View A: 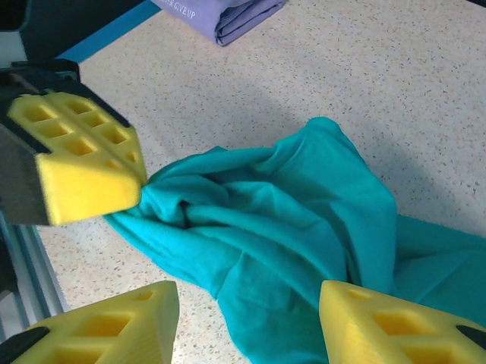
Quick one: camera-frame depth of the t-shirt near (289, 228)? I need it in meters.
Around 0.143 m.
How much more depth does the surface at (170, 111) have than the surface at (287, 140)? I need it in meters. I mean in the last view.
Around 0.252 m.
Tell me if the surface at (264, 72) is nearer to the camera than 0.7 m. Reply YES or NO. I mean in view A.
YES.
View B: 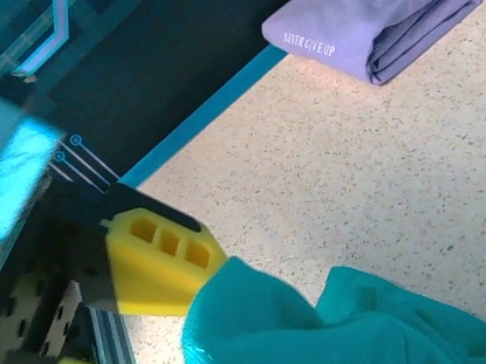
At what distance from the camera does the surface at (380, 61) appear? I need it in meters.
Around 0.517 m.
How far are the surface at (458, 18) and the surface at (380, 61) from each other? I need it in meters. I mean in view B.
Around 0.090 m.
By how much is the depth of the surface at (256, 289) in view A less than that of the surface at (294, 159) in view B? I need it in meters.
0.389 m.
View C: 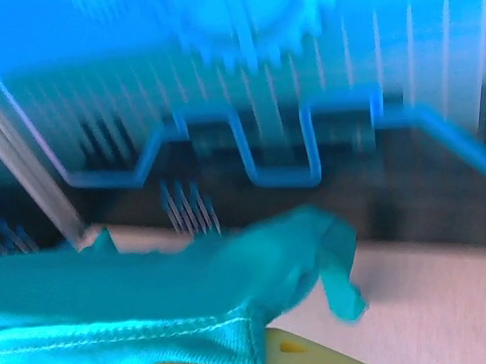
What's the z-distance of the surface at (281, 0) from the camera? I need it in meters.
Around 0.491 m.
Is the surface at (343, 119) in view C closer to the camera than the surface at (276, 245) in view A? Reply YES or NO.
NO.
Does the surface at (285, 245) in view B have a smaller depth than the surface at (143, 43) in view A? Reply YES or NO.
YES.
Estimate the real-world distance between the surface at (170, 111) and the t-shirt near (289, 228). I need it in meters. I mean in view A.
Around 0.366 m.
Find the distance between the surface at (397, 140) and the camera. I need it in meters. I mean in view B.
Around 0.460 m.
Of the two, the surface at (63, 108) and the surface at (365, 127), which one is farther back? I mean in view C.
The surface at (63, 108).
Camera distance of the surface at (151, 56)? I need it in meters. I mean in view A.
Around 0.524 m.
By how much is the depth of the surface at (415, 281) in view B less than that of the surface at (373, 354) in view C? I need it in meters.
0.176 m.
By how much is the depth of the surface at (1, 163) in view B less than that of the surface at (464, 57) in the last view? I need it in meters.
0.358 m.
